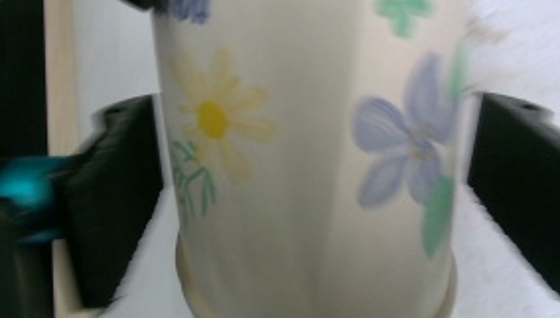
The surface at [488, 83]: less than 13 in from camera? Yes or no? yes
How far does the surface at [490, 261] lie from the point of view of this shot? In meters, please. About 0.161 m.
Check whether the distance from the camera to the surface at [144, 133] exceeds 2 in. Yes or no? yes
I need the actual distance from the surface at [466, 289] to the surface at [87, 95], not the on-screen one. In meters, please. The distance is about 0.163 m.
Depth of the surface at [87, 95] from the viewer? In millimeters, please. 170 mm from the camera.
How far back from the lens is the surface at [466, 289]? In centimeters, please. The surface at [466, 289] sits about 15.7 cm away.
